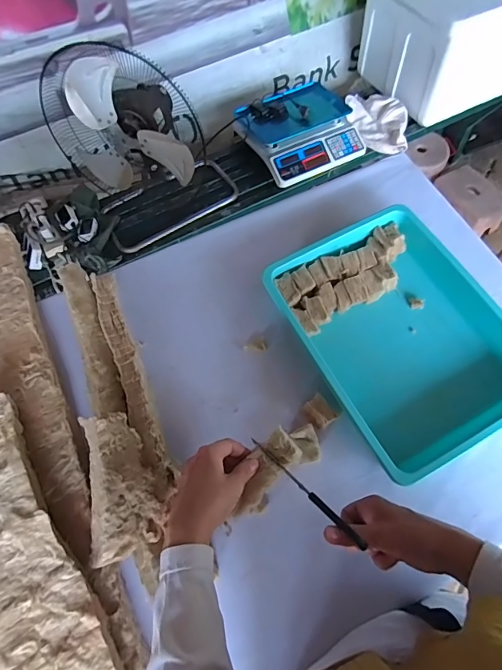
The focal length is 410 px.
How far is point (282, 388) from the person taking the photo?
0.586 metres

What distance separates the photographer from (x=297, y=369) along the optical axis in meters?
0.588

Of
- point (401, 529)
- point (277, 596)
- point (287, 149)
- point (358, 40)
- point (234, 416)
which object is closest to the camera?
point (401, 529)

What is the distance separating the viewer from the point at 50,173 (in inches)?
54.48

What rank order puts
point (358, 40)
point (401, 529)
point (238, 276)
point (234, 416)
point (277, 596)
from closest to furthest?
point (401, 529), point (277, 596), point (234, 416), point (238, 276), point (358, 40)

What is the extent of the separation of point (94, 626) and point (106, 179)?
1.098m

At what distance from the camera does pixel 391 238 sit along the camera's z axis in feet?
2.033

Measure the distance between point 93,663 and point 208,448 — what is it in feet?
0.775

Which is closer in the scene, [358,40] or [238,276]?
[238,276]

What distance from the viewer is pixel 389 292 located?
62.7cm

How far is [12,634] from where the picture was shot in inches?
16.98

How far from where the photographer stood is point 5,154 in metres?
1.299

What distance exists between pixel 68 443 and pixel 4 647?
0.694 ft

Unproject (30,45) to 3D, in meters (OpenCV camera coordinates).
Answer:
(-0.632, -0.829, 1.146)

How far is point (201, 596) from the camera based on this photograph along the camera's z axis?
0.352 metres

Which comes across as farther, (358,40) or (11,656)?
(358,40)

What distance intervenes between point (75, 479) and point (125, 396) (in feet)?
0.382

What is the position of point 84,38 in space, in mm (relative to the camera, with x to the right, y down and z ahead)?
(-491, -878, 1182)

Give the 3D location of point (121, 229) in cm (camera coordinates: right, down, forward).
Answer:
(-39.9, -32.6, 124.3)

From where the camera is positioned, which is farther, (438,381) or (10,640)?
(438,381)

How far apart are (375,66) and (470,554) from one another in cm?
154.2

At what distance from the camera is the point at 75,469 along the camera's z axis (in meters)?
0.520

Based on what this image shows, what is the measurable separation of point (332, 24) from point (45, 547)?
5.755 ft
